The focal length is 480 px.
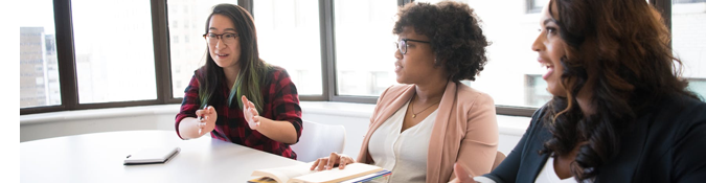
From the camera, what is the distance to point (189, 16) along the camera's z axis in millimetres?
4301

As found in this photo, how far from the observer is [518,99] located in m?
2.99

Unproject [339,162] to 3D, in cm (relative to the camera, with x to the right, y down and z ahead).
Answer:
(-5, 24, 164)

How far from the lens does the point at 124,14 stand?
412 cm

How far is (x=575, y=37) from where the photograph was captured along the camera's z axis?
1034 millimetres

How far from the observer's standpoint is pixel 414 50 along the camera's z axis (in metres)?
1.85

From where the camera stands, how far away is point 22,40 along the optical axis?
3664mm

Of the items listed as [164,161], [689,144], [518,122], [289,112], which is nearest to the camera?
[689,144]

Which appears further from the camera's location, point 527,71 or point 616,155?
point 527,71

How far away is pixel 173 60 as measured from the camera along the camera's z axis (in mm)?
4340

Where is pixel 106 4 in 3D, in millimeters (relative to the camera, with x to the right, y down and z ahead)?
(-2061, -725, 4047)

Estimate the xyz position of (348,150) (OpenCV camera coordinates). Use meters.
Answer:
(-0.03, 0.43, 3.54)

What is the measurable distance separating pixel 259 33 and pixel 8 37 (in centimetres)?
345

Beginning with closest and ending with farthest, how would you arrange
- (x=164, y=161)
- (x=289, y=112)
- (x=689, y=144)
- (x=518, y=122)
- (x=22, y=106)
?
(x=689, y=144) < (x=164, y=161) < (x=289, y=112) < (x=518, y=122) < (x=22, y=106)

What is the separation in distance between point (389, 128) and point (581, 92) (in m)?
0.87

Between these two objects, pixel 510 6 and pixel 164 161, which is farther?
pixel 510 6

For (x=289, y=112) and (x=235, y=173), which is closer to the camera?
(x=235, y=173)

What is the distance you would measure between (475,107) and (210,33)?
1.30 m

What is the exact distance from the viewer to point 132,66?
421 cm

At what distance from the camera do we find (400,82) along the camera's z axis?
6.14ft

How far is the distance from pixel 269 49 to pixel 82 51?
152cm

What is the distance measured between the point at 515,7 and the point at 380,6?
3.71ft

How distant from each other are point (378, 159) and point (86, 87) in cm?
319
